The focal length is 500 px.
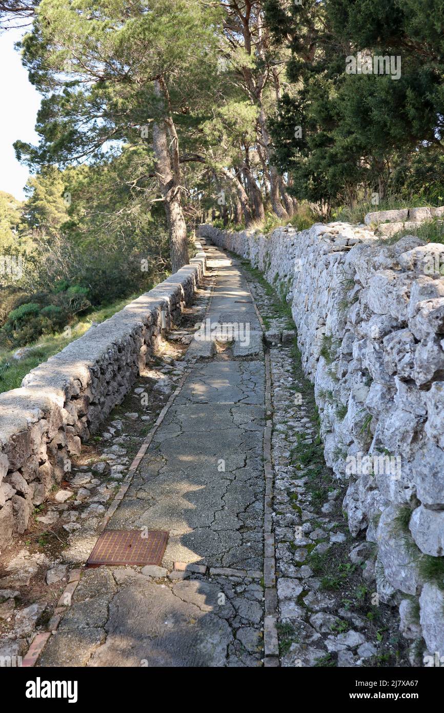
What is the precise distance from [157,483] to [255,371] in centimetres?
363

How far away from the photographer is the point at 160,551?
3.98 meters

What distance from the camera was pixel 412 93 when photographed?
23.1ft

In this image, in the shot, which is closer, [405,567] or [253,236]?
[405,567]

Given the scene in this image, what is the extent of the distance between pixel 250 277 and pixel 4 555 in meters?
15.7

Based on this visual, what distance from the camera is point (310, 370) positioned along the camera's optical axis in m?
7.30

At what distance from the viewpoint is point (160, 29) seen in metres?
11.5

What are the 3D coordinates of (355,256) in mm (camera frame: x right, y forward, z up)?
(1390, 5246, 1041)

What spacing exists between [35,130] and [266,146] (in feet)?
25.7

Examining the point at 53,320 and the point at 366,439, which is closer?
the point at 366,439

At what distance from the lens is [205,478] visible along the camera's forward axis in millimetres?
5008

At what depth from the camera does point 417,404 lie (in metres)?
2.99

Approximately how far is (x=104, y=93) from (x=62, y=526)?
1126cm

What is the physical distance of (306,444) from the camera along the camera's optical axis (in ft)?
18.4

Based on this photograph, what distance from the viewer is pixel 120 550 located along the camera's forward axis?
3.98 metres

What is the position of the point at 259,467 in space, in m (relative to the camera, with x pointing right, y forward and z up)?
(0.39, 5.23, -1.16)

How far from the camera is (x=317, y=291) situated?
7527 mm

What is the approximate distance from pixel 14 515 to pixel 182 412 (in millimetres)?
2991

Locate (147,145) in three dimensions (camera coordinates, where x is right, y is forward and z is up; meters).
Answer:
(-2.57, 17.30, 7.25)

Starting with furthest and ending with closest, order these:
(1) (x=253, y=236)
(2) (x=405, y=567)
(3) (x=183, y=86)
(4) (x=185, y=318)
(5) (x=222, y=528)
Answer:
(1) (x=253, y=236) > (3) (x=183, y=86) > (4) (x=185, y=318) > (5) (x=222, y=528) > (2) (x=405, y=567)

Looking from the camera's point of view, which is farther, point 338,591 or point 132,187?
point 132,187

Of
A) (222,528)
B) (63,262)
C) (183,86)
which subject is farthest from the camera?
(63,262)

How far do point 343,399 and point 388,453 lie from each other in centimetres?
150
